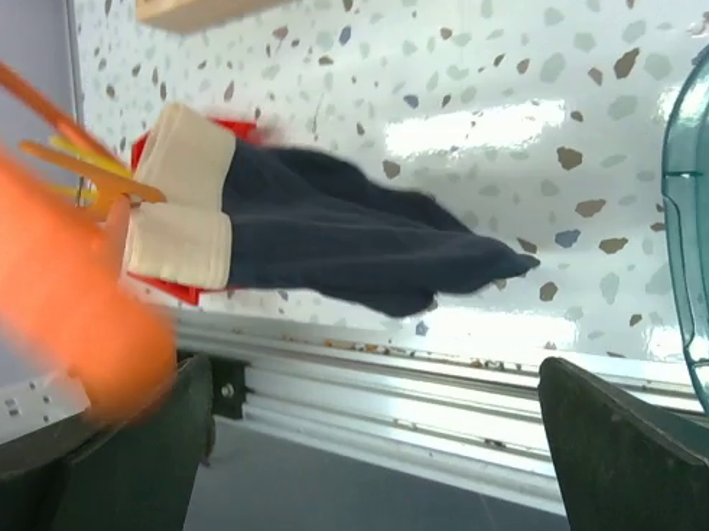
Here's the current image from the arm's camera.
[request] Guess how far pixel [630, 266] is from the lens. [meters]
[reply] Somewhere near 0.381 meters.
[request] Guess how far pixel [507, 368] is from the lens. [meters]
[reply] Somewhere near 0.443 meters.
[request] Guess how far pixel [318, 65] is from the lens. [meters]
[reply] Somewhere near 0.536 meters.
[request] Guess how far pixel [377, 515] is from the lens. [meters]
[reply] Somewhere near 0.530 meters.
